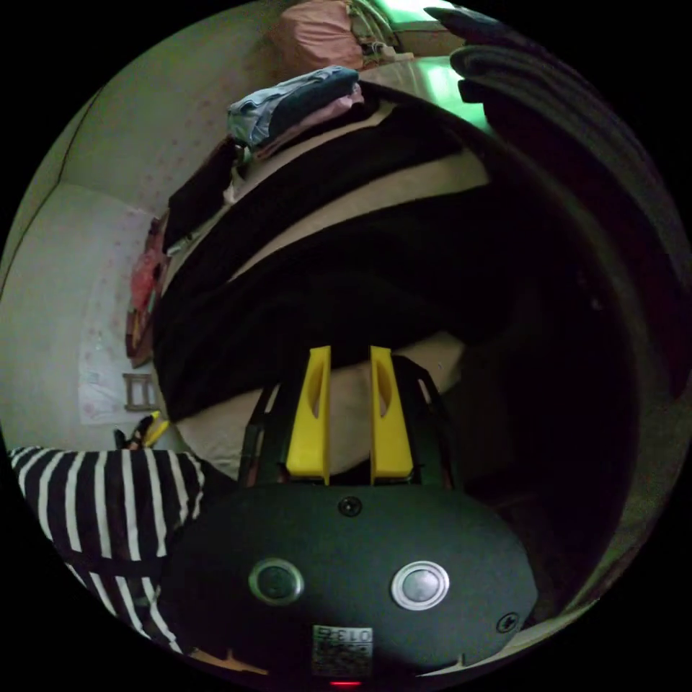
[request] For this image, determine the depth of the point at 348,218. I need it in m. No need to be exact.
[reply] Around 0.25 m.
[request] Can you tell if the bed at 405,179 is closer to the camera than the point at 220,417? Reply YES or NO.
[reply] YES.
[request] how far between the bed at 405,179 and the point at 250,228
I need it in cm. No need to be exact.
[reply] Around 32 cm.
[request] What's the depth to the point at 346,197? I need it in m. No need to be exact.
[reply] Around 0.26 m.
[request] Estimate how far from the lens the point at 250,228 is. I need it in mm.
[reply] Around 353 mm.
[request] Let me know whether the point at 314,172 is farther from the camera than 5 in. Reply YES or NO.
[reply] YES.
